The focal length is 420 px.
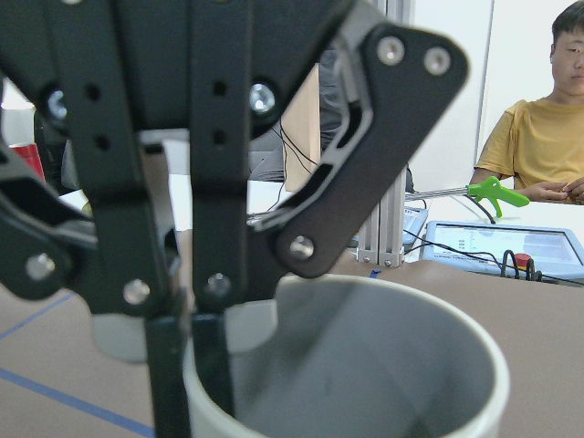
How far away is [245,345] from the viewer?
104 mm

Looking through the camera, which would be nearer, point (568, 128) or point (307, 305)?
point (307, 305)

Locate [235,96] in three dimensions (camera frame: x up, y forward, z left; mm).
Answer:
(23, 82, 11)

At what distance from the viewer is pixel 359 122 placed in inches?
3.95

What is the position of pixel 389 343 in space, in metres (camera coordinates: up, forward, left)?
(-0.044, 0.146, -0.033)

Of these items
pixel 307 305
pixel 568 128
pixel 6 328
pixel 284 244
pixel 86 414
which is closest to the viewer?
pixel 284 244

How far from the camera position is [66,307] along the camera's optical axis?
0.577 m

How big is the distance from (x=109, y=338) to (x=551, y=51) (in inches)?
65.08

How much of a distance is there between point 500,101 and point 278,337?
2.425 meters

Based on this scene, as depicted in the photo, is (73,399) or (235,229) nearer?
(235,229)

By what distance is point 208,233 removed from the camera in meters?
0.090

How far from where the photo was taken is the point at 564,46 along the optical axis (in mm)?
1307

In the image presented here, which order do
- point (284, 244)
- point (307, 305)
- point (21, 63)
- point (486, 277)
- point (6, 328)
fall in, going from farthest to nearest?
point (486, 277), point (6, 328), point (307, 305), point (284, 244), point (21, 63)

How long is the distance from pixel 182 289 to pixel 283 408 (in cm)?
6.7

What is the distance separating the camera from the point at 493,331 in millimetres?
489

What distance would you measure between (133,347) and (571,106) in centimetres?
161.9

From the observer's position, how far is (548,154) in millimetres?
1352

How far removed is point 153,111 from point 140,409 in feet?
1.294

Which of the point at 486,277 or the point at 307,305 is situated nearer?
the point at 307,305

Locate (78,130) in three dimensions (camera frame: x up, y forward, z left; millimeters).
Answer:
(16, 79, 40)

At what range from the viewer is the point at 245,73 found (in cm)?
8.1

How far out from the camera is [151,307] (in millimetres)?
93

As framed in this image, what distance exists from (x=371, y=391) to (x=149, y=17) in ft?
0.440
